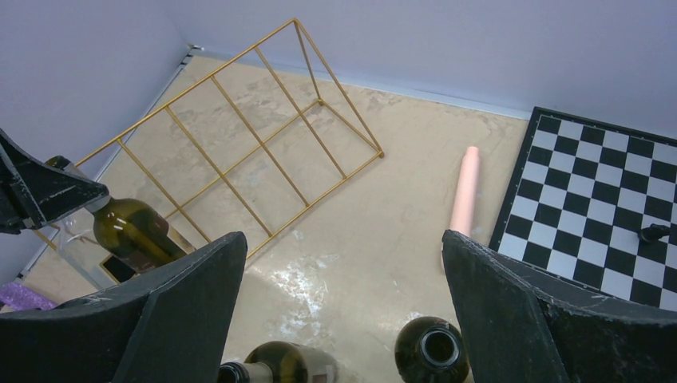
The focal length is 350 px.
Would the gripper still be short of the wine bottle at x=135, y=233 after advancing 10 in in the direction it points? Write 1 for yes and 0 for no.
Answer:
0
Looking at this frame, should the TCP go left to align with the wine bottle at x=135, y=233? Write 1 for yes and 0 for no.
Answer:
1
